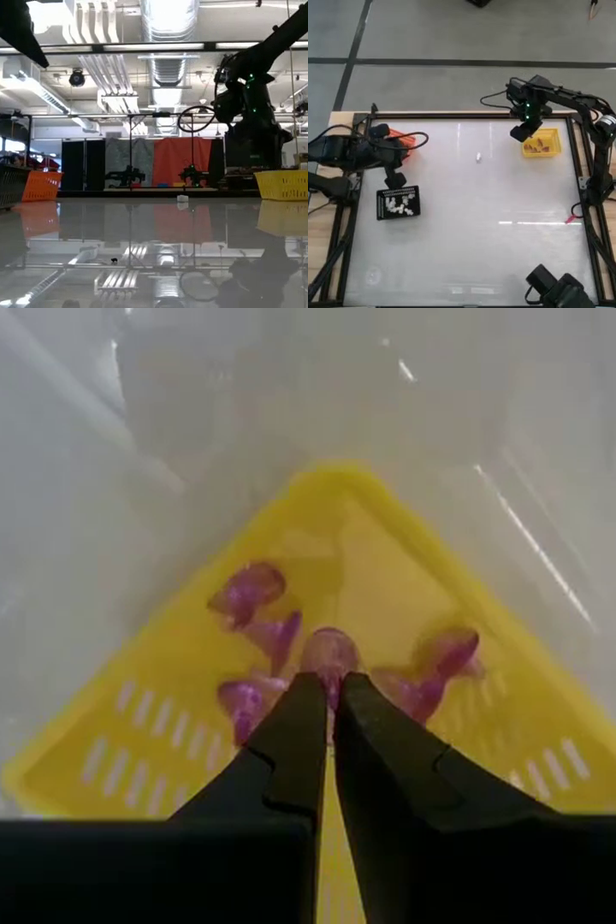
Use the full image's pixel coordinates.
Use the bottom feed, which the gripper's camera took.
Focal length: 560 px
Estimate how far the glossy purple trinket at x=325, y=652 lies from the point at x=577, y=683 in the physical scene. Round it.
=> 9 centimeters
Farther one, the glossy purple trinket at x=325, y=652 or the point at x=387, y=449?
=> The glossy purple trinket at x=325, y=652
In this image, which is closer: the point at x=388, y=481 or the point at x=577, y=683?
=> The point at x=388, y=481
I want to know how far the point at x=612, y=692 is from the camera. Round it.
=> 19 centimeters
